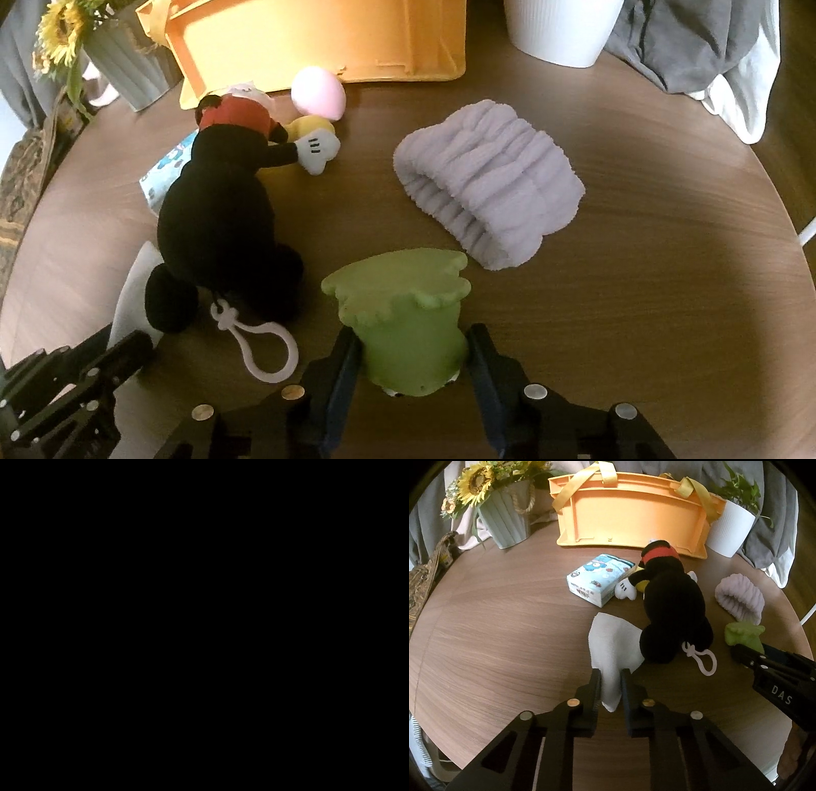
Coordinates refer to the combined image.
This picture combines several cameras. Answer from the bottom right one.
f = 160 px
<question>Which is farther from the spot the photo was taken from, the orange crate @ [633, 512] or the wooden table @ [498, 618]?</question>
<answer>The orange crate is the more distant one.</answer>
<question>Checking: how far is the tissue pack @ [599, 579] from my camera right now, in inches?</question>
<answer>Around 6.3 in.</answer>
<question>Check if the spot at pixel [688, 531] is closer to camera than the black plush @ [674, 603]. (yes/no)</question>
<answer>No</answer>
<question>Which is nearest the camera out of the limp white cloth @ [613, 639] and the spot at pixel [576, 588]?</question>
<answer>That would be the limp white cloth @ [613, 639].</answer>
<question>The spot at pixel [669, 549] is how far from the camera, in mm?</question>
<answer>Depth: 138 mm.</answer>
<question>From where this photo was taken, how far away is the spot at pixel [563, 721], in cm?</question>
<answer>The spot at pixel [563, 721] sits about 6.3 cm away.</answer>
